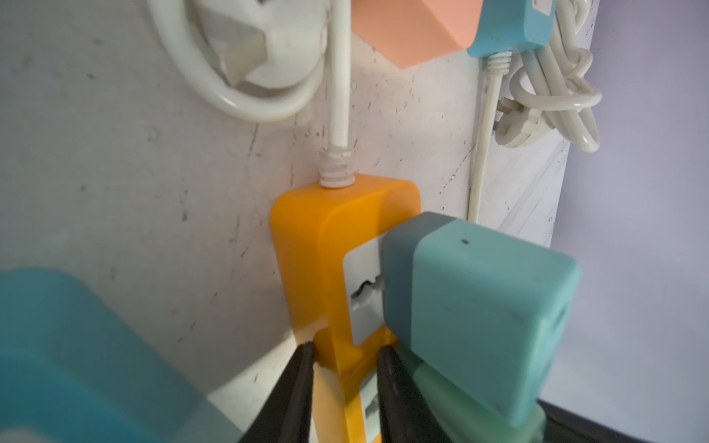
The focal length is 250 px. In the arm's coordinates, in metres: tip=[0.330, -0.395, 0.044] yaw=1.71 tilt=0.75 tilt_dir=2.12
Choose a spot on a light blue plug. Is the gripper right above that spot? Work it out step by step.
Light blue plug: at (478, 289)
Going straight down, the gripper lands at: (349, 358)
Offset right in the picture ≈ 0.006 m
Offset up in the picture ≈ 0.041 m
Picture right, in the arm's axes = (cos(yaw), sin(yaw)) = (cos(1.71), sin(1.71)) = (-0.139, 0.990)
Picture up, in the arm's axes = (-sin(yaw), cos(yaw)) = (-0.990, -0.139)
Move = offset right · picture right + offset up · picture up = 0.006 · (-0.139, 0.990) + 0.041 · (-0.990, -0.139) = (-0.041, 0.000) m
Goal = tip + move = (0.330, -0.395) + (-0.041, 0.000) = (0.289, -0.395) m
Length of the move = √((-0.041)² + 0.000²) = 0.041 m
Lined up (within 0.02 m)? 0.041 ≥ 0.02, so no
